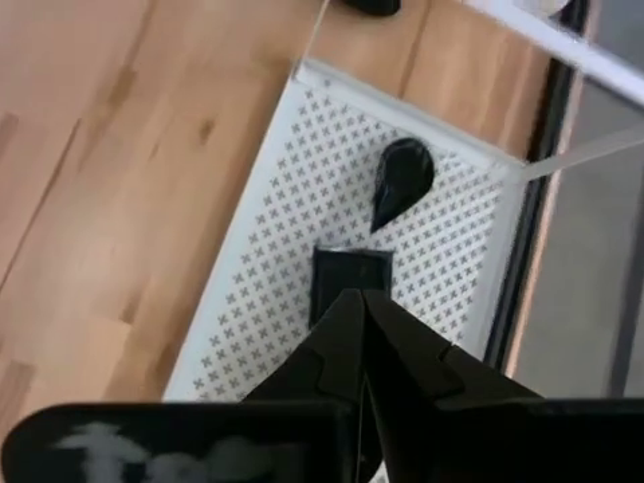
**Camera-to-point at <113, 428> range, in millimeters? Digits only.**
36

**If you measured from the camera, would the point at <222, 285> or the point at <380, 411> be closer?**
point at <380, 411>

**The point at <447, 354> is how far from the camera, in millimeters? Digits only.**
71

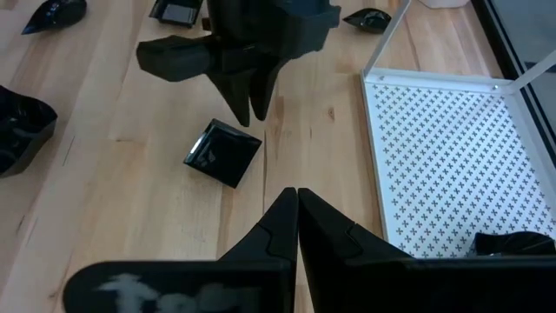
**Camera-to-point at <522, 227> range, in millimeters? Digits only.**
318

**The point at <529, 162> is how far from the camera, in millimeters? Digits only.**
358

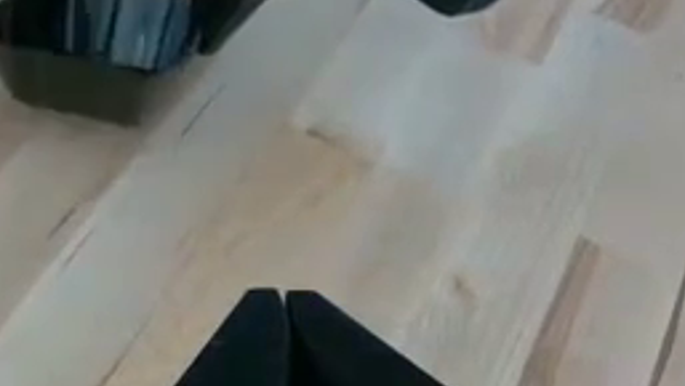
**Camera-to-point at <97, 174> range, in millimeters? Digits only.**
354

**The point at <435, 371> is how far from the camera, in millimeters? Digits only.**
332

